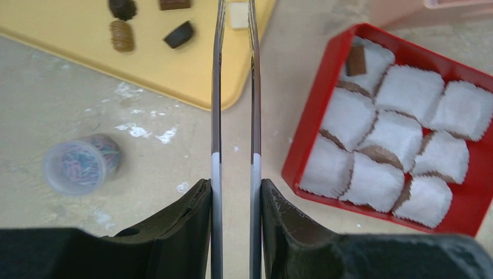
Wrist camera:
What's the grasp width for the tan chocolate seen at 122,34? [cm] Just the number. 2.2
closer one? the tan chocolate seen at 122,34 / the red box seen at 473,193 tan chocolate
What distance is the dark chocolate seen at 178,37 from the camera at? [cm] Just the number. 27.4
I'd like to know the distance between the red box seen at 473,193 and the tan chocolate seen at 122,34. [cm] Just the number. 47.6
